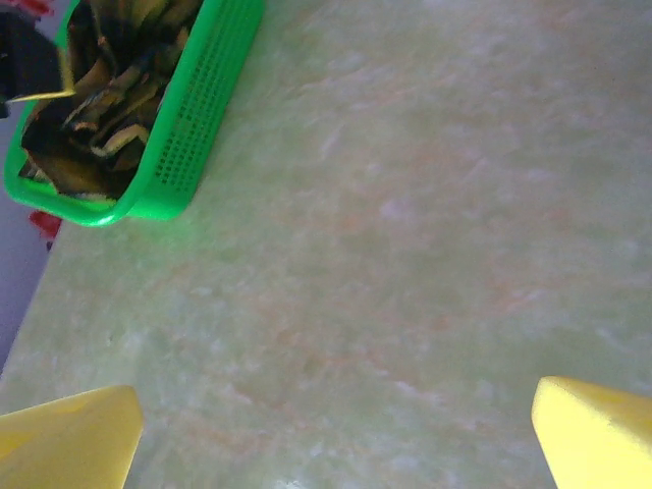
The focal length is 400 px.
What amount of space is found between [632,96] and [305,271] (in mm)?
293

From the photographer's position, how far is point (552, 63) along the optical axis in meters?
0.321

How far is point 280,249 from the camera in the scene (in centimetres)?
39.2

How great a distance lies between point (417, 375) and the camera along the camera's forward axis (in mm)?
307

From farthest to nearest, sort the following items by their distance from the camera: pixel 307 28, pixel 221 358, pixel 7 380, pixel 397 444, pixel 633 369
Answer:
pixel 7 380
pixel 307 28
pixel 221 358
pixel 397 444
pixel 633 369

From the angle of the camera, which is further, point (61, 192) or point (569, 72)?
point (61, 192)

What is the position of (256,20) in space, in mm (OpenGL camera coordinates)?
(-88, 271, -476)

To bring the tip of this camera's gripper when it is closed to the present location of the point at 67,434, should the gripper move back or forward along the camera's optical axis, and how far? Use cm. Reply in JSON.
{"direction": "back", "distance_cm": 2.2}

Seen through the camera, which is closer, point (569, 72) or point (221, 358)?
point (569, 72)

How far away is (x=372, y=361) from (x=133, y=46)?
0.441 meters

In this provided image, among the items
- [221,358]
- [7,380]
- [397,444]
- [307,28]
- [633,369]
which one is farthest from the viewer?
[7,380]

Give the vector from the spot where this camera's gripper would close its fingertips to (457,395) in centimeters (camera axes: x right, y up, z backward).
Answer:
(9.3, -7.5, -19.8)

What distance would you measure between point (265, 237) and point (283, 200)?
0.043 meters

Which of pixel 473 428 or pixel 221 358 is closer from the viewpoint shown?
pixel 473 428

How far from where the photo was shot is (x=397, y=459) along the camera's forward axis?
298mm

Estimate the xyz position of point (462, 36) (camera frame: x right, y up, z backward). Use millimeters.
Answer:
(123, 193, -363)

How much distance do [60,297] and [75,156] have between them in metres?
0.214

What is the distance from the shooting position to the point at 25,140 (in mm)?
402

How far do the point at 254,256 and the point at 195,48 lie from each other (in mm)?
212

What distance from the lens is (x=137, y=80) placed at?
0.434m

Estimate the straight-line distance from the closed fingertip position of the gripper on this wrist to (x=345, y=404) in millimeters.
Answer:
251

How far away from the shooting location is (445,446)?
0.286 metres

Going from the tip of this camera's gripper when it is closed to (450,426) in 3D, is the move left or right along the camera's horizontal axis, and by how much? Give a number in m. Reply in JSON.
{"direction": "right", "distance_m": 0.087}

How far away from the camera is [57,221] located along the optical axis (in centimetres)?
62.6

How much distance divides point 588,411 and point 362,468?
273mm

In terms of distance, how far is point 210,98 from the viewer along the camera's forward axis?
1.420ft

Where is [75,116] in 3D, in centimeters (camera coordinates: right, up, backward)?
(-25.9, 13.2, -40.2)
